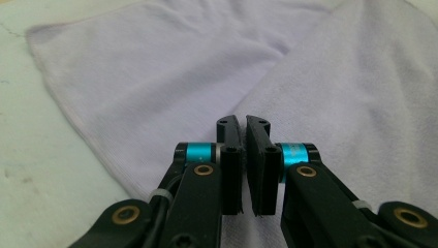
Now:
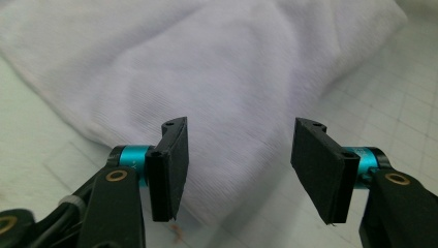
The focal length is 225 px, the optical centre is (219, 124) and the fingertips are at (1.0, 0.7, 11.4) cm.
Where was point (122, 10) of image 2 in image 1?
[169, 50]
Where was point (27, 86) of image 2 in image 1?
[75, 131]
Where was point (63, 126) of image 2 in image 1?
[110, 182]
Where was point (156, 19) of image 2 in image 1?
[204, 64]
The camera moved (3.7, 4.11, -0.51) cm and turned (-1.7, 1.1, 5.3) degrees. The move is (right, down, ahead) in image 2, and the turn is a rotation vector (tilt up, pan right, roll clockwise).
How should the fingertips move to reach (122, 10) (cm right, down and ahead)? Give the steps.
Match in image 1: (169, 50)
Lens distortion: small
With the camera's turn undone = (169, 50) rotated by (1.7, -1.1, -5.3) degrees = (157, 47)
Parallax in y = 47 - 10 = 37 px
Pixels from centre = 47 - 124 = -77 px
Depth = (focal length * move down - pixels from centre * move ahead) / parallax = (225 * 4.11 - (-77) * (-0.51)) / 37 = (924.75 - 39.27) / 37 = 885.48 / 37 = 23.9 cm
Right of the camera = (x - centre x) * depth / focal length = (122 - 219) * 23.9 / 225 = -10.3 cm
Down from the camera = (y - centre y) * depth / focal length = (10 - 124) * 23.9 / 225 = -12.1 cm
From the fingertips = (right, down, depth) - fingertips = (-10.3, -12.1, 23.9) - (1.0, 0.7, 11.4) = (-11.3, -12.8, 12.5) cm
Would the fingertips close on that exact spot? no
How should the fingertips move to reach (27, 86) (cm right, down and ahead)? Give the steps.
Match in image 1: (75, 131)
Lens distortion: small
With the camera's turn undone = (75, 131) rotated by (1.7, -1.1, -5.3) degrees = (70, 138)
Parallax in y = 138 - 86 = 52 px
Pixels from centre = 138 - 124 = 14 px
Depth = (focal length * move down - pixels from centre * move ahead) / parallax = (225 * 4.11 - 14 * (-0.51)) / 52 = (924.75 - (-7.14)) / 52 = 931.89 / 52 = 17.9 cm
Right of the camera = (x - centre x) * depth / focal length = (27 - 219) * 17.9 / 225 = -15.3 cm
Down from the camera = (y - centre y) * depth / focal length = (86 - 124) * 17.9 / 225 = -3.0 cm
From the fingertips = (right, down, depth) - fingertips = (-15.3, -3.0, 17.9) - (1.0, 0.7, 11.4) = (-16.3, -3.7, 6.5) cm
Would the fingertips close on that exact spot? no
